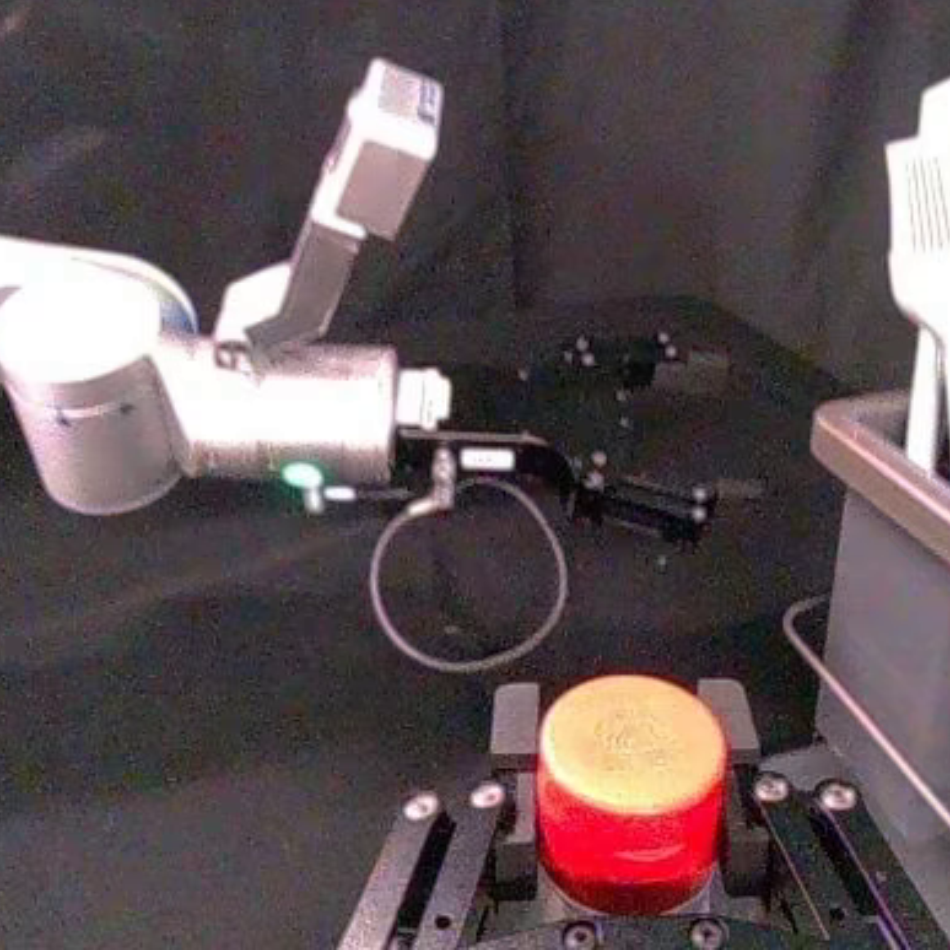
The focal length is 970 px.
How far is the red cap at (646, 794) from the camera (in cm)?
13.2
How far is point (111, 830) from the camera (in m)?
0.349
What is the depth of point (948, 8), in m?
0.798
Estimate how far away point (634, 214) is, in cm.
84.2
